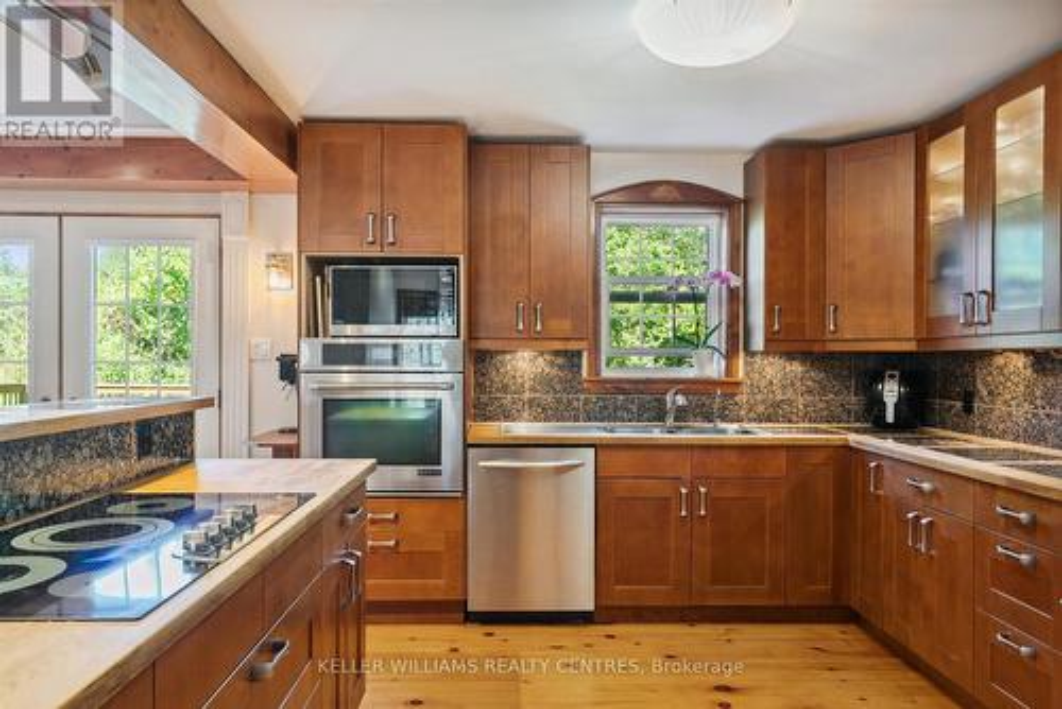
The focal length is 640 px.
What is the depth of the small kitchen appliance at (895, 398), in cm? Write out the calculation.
Endpoints: (895, 368), (895, 429)
Real size ≈ 30.4 cm
Apparent size = 429 - 368 = 61 px
Depth = focal length × real size / apparent size = 640 × 30.4 / 61 = 319.0 cm
